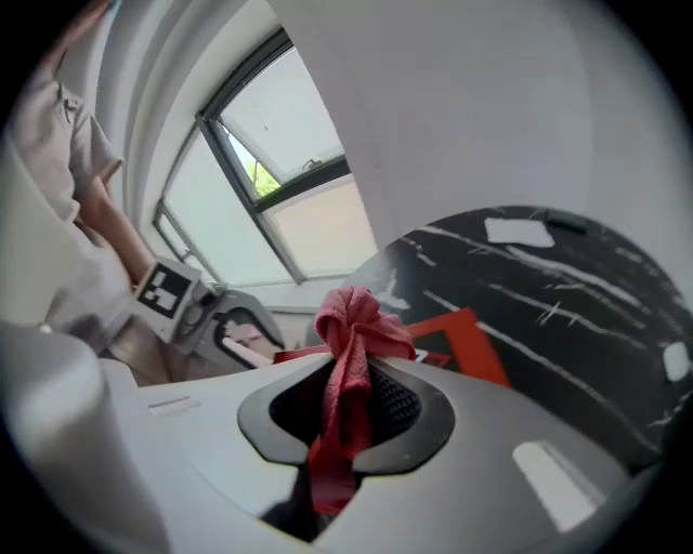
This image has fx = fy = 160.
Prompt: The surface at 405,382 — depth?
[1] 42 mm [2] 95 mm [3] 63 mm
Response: 3

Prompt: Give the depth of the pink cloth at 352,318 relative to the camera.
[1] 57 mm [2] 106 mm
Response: 2

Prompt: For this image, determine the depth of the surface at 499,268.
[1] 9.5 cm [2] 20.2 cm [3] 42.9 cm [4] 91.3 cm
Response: 2

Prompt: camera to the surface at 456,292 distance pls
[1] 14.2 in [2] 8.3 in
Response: 2

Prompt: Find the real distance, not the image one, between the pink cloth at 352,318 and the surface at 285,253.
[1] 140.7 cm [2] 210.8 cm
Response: 1

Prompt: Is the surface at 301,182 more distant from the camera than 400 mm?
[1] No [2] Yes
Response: 2

